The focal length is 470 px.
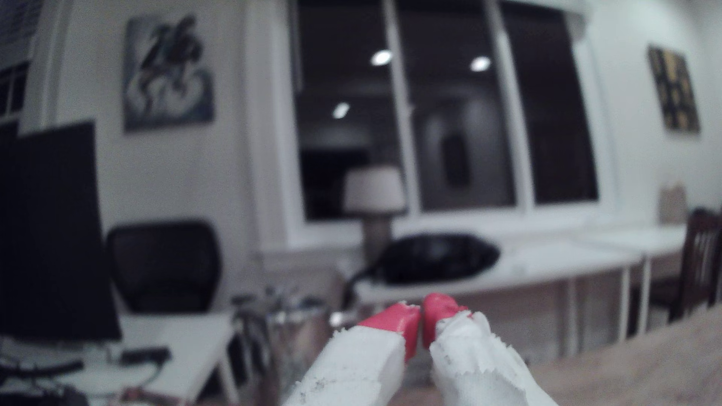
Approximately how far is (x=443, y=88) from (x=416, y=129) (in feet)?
0.674

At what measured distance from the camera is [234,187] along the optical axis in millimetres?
1540

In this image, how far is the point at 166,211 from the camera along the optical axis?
4.881ft

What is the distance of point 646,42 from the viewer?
1.858m

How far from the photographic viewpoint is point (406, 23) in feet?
5.654

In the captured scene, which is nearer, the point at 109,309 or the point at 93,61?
the point at 109,309

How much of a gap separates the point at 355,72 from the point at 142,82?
32.33 inches

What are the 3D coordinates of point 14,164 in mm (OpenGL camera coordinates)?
(-585, 77, -501)

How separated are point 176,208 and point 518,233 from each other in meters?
1.308

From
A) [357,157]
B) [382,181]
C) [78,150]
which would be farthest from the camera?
[357,157]

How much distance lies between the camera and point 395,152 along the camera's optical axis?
5.602 feet

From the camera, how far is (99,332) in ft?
1.813

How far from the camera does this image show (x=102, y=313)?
0.553 m

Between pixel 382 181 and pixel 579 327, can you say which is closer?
pixel 382 181

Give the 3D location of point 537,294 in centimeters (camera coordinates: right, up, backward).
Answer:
(62.1, -32.4, -170.7)

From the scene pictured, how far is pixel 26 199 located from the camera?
0.511 metres

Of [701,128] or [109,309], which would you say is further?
[701,128]

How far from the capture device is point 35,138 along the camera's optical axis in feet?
1.674

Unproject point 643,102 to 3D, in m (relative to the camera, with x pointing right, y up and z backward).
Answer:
(1.280, 0.536, -1.846)

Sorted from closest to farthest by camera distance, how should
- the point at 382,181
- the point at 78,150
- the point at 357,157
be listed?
the point at 78,150, the point at 382,181, the point at 357,157

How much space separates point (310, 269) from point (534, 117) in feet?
3.587

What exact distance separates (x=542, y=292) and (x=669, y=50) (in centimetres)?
154.3

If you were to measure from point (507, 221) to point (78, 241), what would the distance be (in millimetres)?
1568
